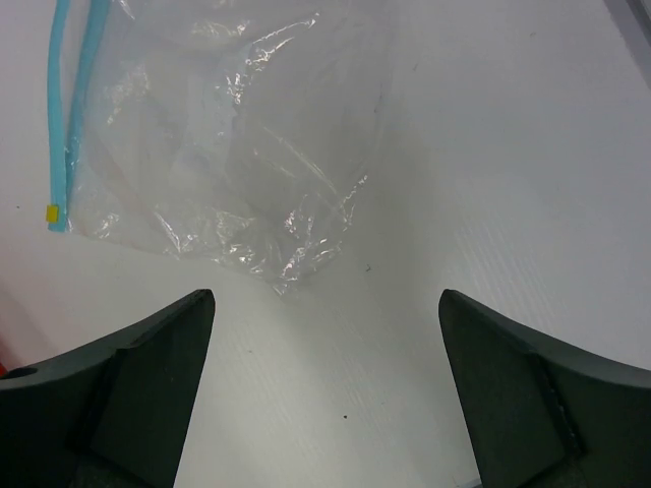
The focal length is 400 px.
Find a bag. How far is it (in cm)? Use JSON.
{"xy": [216, 124], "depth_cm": 31.8}
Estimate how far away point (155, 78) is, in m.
0.321
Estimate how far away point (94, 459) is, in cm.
7.6
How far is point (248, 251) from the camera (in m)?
0.321
